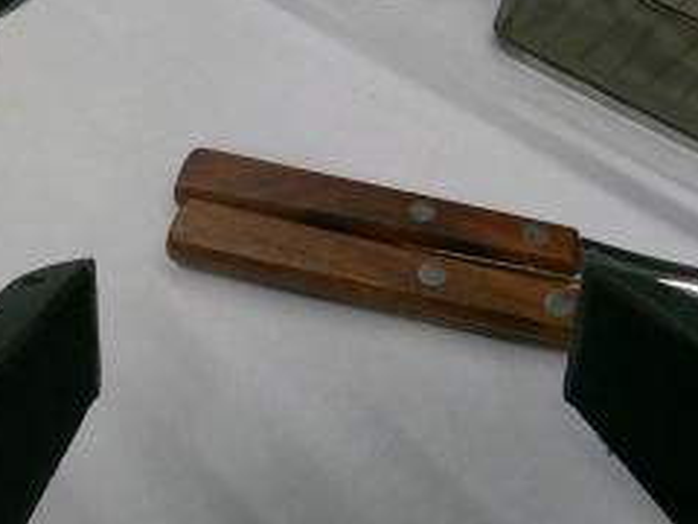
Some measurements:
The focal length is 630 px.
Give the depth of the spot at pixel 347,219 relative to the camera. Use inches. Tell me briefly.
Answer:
6.0 inches, roughly.
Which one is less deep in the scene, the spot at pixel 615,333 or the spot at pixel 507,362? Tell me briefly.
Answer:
Going with the spot at pixel 615,333.
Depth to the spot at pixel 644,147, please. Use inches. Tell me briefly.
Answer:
I'd estimate 7.4 inches.
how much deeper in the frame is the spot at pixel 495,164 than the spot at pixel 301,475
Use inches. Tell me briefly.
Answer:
Roughly 2.1 inches.
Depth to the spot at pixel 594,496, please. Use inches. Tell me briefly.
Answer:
About 5.0 inches.
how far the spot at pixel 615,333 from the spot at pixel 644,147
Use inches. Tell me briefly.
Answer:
Approximately 4.6 inches.
